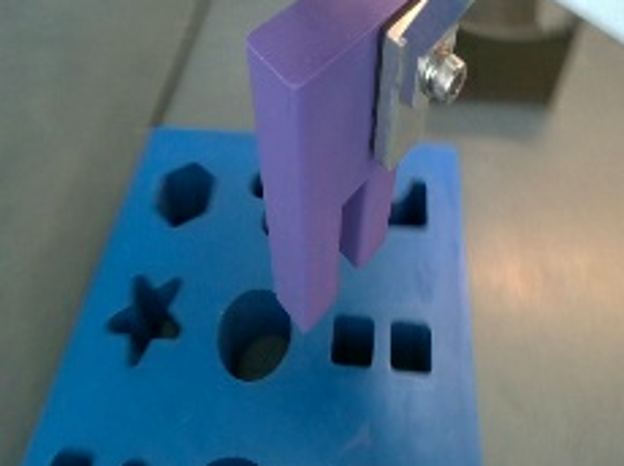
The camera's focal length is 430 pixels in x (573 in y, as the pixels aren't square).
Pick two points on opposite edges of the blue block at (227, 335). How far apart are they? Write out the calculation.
True span ≈ 22.9 cm
Opposite edges: (74, 335), (470, 335)
Span in the image = 470 − 74 = 396 px
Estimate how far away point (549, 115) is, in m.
0.390
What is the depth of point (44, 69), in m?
0.322
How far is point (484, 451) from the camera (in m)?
0.258
